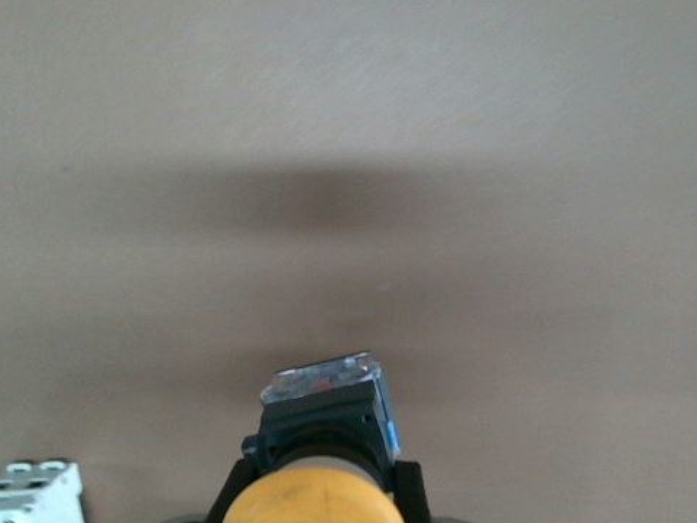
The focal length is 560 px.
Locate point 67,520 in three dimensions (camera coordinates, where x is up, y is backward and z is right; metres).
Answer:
(-0.127, -0.270, -0.138)

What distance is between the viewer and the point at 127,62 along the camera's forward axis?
24.7 centimetres

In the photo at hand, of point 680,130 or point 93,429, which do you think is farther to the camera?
point 93,429

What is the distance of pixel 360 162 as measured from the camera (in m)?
0.254

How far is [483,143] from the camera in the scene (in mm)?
252

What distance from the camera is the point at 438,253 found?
262 millimetres

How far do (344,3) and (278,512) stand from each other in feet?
0.680

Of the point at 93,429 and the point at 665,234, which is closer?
the point at 665,234

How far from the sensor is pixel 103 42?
0.246 m

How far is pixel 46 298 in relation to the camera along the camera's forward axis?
268mm

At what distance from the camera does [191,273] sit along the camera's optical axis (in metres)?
0.265

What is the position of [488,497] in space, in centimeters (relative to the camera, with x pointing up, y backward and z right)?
(-12.6, -28.8, 7.4)

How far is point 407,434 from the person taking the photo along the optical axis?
28.0 centimetres

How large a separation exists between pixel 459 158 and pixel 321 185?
2.49 inches

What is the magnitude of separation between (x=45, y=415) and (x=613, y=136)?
304 millimetres

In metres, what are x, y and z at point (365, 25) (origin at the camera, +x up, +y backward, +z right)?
(0.100, -0.243, 0.007)

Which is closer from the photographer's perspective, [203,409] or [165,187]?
[165,187]

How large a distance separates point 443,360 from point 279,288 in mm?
87

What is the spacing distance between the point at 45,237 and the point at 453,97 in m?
0.196

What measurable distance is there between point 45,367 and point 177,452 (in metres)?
0.077

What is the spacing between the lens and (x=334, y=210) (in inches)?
10.18
